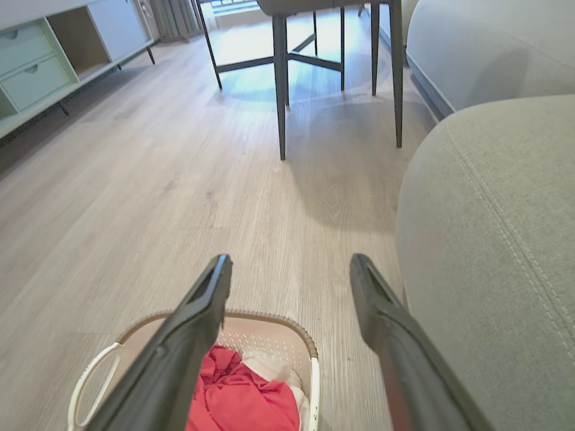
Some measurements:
how far between point x=123, y=354 and point x=561, y=397
[A] 27 inches
[B] 19 inches
[C] 38 inches
B
how far between point x=159, y=160 and point x=501, y=24
[A] 45 inches
[B] 30 inches
A
how far between point x=99, y=57 and point x=554, y=353
[A] 93 inches
[B] 396 inches
[C] 45 inches
[D] 192 inches
A
Give me the depth of point x=38, y=261.
[A] 32 inches
[B] 12 inches
[C] 20 inches
A
Compare the depth of point x=554, y=353 and point x=99, y=57; which is closer to the camera?
[A] point x=99, y=57
[B] point x=554, y=353
B
